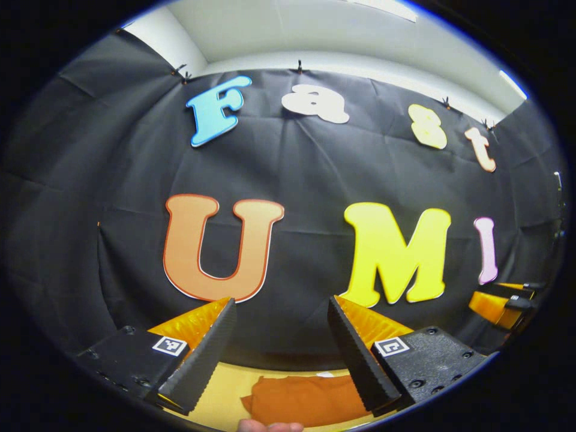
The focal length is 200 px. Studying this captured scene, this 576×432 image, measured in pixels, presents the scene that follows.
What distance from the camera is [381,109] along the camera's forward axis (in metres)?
0.539

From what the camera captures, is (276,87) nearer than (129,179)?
No

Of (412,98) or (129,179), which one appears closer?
(129,179)

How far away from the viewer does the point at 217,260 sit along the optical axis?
0.399m

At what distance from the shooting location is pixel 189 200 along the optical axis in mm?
437

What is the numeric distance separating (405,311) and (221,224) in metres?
0.508

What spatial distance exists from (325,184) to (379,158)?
7.73 inches

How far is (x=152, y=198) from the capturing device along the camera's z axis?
43.5cm

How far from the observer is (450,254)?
0.363m

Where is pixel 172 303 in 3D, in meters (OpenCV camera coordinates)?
(-0.289, 0.245, 0.369)

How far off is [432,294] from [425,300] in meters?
0.025

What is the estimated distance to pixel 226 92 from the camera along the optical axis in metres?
0.538

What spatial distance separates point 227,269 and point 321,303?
0.224m

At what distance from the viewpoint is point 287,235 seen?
419 millimetres

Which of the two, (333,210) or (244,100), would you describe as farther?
(244,100)

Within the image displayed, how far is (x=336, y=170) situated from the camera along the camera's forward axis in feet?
1.536

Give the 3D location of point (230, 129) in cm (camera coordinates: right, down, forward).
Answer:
(-16.8, -28.9, 49.7)

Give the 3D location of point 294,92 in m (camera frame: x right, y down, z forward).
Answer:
(0.024, -0.490, 0.542)

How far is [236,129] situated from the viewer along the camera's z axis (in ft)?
1.631

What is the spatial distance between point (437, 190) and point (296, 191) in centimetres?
41.6

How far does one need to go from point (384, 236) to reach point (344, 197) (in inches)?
5.70
